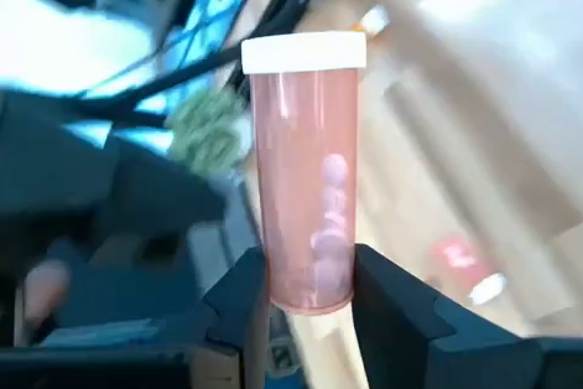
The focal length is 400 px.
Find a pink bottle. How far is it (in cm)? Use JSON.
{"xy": [302, 67], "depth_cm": 8.4}
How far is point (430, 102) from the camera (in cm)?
41.7
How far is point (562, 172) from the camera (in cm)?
31.5
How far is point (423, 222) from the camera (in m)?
0.417
